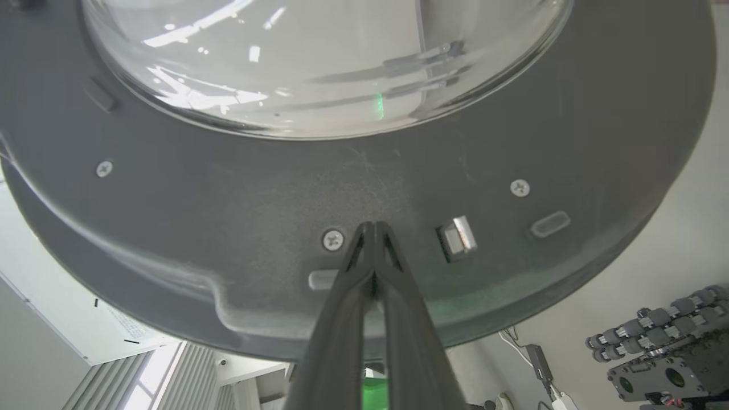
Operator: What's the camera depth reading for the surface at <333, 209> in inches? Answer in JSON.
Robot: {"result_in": 5.7}
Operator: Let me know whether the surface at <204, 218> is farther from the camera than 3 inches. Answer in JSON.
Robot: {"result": true}
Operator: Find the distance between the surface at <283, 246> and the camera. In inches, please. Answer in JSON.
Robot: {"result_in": 5.4}
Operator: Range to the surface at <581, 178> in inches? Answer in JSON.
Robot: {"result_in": 5.6}
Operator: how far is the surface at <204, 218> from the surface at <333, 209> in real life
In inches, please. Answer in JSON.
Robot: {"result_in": 2.7}
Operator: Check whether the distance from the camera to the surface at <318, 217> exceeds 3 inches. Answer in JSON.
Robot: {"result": true}
